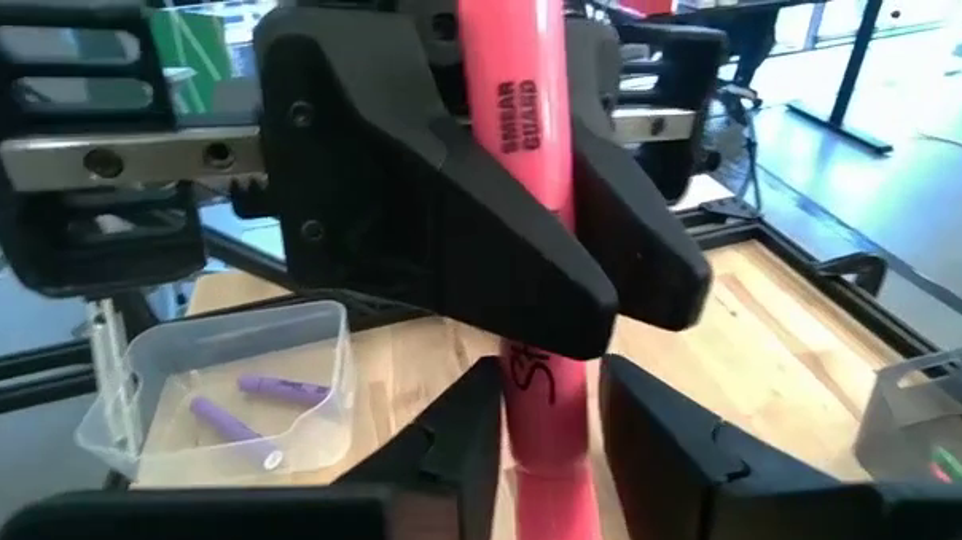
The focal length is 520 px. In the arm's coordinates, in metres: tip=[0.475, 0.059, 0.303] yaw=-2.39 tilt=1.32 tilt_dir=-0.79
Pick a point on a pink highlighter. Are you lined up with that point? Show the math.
Pink highlighter: pixel (508, 29)
Where the gripper would land if it went straight down: (557, 375)
Offset right in the picture ≈ -0.003 m
Offset up in the picture ≈ 0.012 m
Picture right, in the arm's axes = (cos(yaw), sin(yaw)) = (cos(-2.39), sin(-2.39)) = (-0.731, -0.683)
Picture up, in the arm's axes = (-sin(yaw), cos(yaw)) = (0.683, -0.731)
Move = offset right * picture right + offset up * picture up = -0.003 * (-0.731, -0.683) + 0.012 * (0.683, -0.731) = (0.010, -0.007) m
Target = tip + move = (0.475, 0.059) + (0.010, -0.007) = (0.485, 0.052) m
Length of the move = sqrt(0.010^2 + (-0.007)^2) = 0.012 m
Lined up (within 0.02 m)? 0.012 < 0.02, so yes
